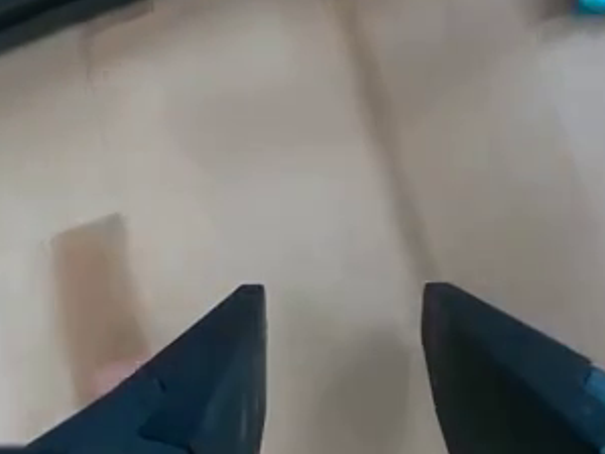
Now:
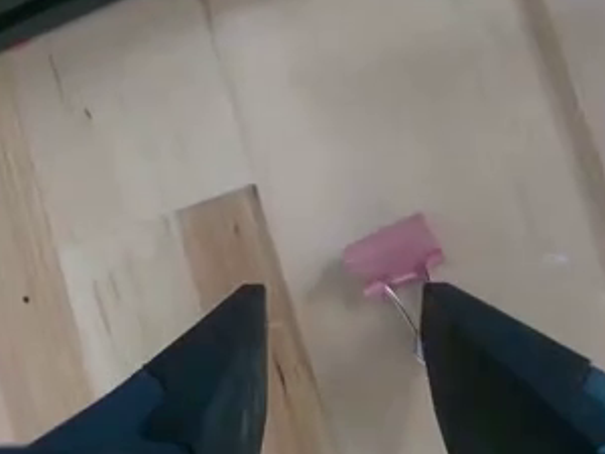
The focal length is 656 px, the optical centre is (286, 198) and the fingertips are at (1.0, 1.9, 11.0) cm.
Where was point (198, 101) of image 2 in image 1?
[75, 138]
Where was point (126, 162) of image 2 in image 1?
[8, 191]
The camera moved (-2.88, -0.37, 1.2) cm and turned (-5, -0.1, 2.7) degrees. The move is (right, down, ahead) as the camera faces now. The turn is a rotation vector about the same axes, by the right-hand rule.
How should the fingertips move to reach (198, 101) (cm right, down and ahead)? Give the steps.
Same point in image 1: (75, 138)
Lens distortion: small
Without the rotation = (75, 138) rotated by (5, 0.1, -2.7) degrees = (70, 90)
Disparity in x = 70 - 198 = -128 px
Pixels from centre = 70 - 286 = -216 px
Depth = (focal length · move right - pixels from centre · move ahead) / disparity = (656 · (-2.88) - (-216) · 1.2) / (-128) = (-1889.28 - (-259.2)) / (-128) = -1630.08 / (-128) = 12.7 cm
Right of the camera = (x - centre x) · depth / focal length = (198 - 286) · 12.7 / 656 = -1.7 cm
Down from the camera = (y - centre y) · depth / focal length = (101 - 198) · 12.7 / 656 = -1.9 cm
From the fingertips = (right, down, depth) - fingertips = (-1.7, -1.9, 12.7) - (1.0, 1.9, 11.0) = (-2.7, -3.8, 1.7) cm
Is that point where the fingertips would close? no
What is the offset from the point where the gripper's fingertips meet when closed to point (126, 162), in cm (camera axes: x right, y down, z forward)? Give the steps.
Same point in image 1: (8, 191)
Lens distortion: small
Without the rotation = (8, 191) rotated by (5, 0.1, -2.7) degrees = (7, 147)
Disparity in x = 7 - 126 = -119 px
Pixels from centre = 7 - 286 = -279 px
Depth = (focal length · move right - pixels from centre · move ahead) / disparity = (656 · (-2.88) - (-279) · 1.2) / (-119) = (-1889.28 - (-334.8)) / (-119) = -1554.48 / (-119) = 13.1 cm
Right of the camera = (x - centre x) · depth / focal length = (126 - 286) · 13.1 / 656 = -3.2 cm
Down from the camera = (y - centre y) · depth / focal length = (162 - 198) · 13.1 / 656 = -0.7 cm
From the fingertips = (right, down, depth) - fingertips = (-3.2, -0.7, 13.1) - (1.0, 1.9, 11.0) = (-4.2, -2.6, 2.1) cm
Is that point where the fingertips would close? no
